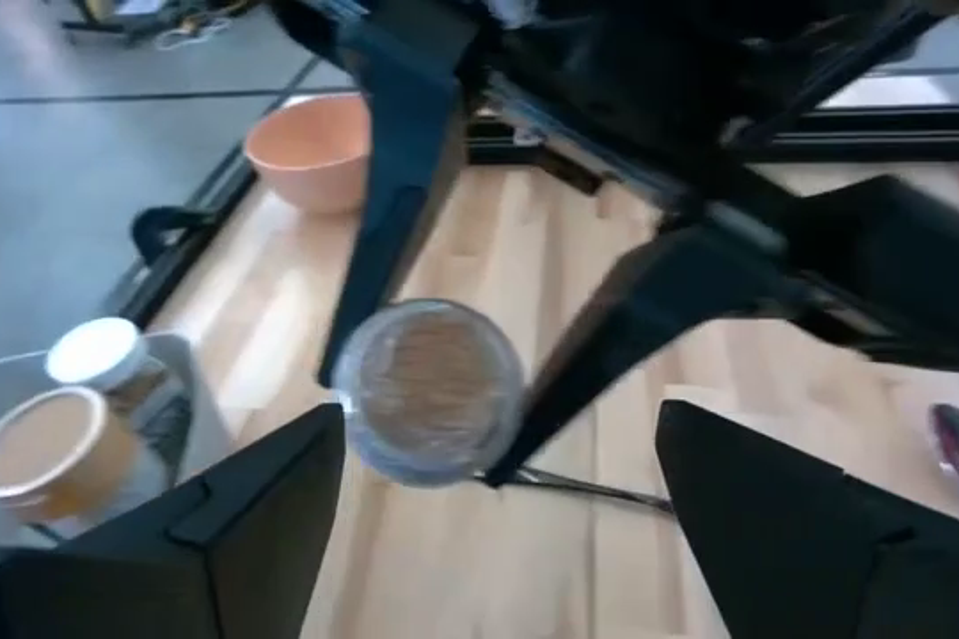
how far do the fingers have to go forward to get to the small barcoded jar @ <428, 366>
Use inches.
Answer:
about 0.4 inches
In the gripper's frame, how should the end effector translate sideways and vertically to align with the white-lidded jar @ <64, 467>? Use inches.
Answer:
6.9 inches left, 3.3 inches down
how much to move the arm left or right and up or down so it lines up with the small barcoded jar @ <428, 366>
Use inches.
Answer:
0.6 inches left, 0.3 inches up
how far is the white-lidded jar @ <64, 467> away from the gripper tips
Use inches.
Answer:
about 8.7 inches
